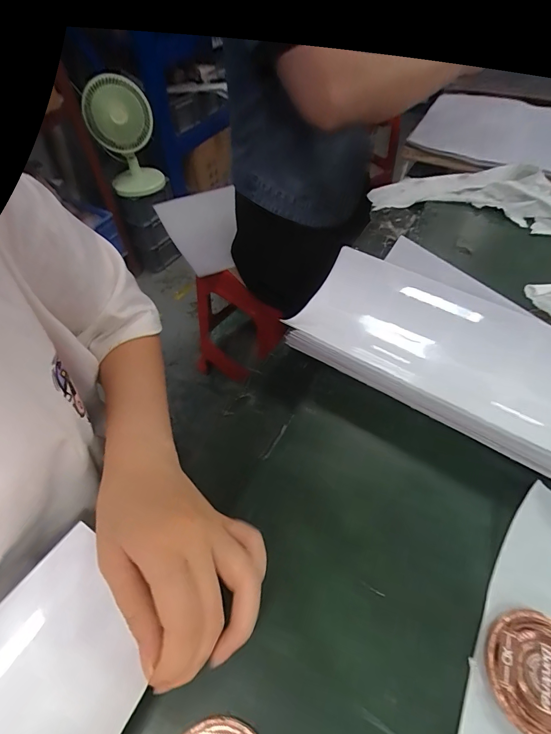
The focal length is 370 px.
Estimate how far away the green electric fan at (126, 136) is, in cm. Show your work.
Edges: (98, 74), (152, 195)
True span ≈ 44.8 cm
Span in the image = √((152 − 98)² + (195 − 74)²) = 133 px
Depth = focal length × true span / span in the image = 370 × 44.8 / 133 = 124.6 cm
